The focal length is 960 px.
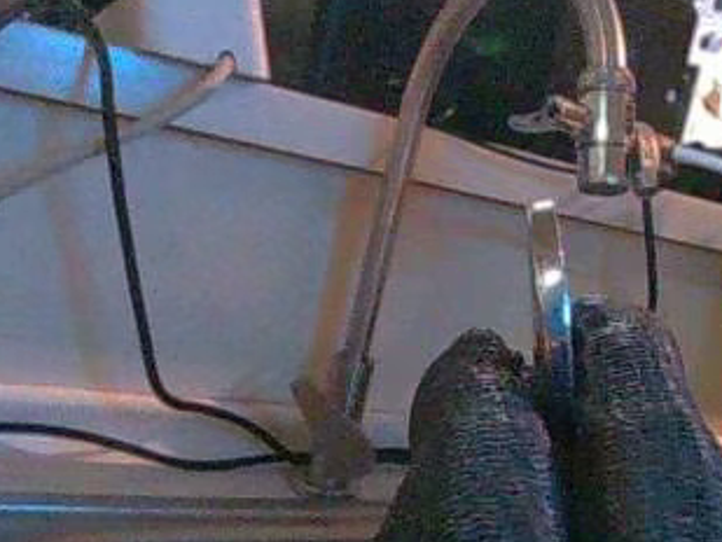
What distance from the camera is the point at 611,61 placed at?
0.396 m

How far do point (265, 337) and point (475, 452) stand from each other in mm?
537

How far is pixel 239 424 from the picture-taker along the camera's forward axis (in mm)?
569

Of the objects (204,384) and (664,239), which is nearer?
(204,384)

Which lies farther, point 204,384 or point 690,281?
point 690,281

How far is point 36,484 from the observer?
508 mm

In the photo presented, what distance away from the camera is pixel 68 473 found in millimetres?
529

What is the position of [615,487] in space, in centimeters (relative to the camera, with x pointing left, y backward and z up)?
(-1.9, -6.7, -1.6)

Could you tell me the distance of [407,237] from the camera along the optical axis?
626 mm

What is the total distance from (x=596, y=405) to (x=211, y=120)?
477mm

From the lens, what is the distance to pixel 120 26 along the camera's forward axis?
20.03 inches

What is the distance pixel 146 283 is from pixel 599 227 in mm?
323

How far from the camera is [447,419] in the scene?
7.5cm

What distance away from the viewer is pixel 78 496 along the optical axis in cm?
50.0

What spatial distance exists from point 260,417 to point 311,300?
0.263 feet

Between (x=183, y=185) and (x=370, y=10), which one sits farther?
(x=370, y=10)

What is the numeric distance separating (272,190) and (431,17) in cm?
19.8

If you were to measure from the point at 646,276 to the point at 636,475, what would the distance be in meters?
0.672

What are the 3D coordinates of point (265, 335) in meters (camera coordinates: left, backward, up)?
(0.059, -0.601, -0.042)

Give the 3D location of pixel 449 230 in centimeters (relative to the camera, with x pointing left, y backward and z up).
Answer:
(-6.0, -63.8, 2.6)

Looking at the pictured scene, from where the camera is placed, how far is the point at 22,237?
1.736 ft
